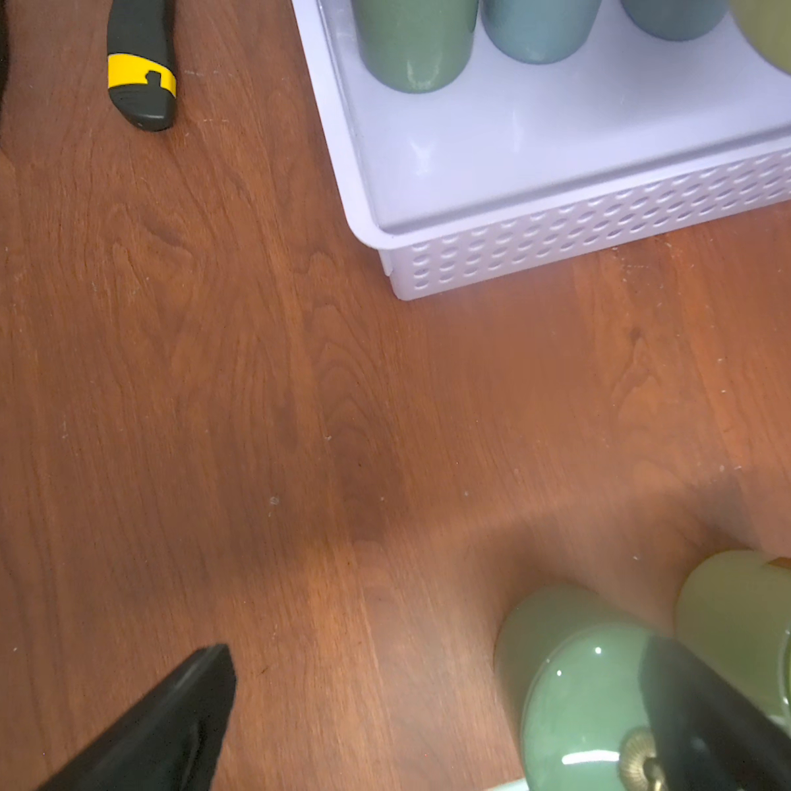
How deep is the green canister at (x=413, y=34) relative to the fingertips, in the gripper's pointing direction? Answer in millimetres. 258 millimetres.
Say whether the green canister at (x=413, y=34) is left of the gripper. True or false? True.
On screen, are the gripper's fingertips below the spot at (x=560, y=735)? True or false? False.
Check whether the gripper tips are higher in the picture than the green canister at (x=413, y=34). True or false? False.
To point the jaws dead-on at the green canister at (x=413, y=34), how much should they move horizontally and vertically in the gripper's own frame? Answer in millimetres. Left by 17 millimetres, up by 151 millimetres.
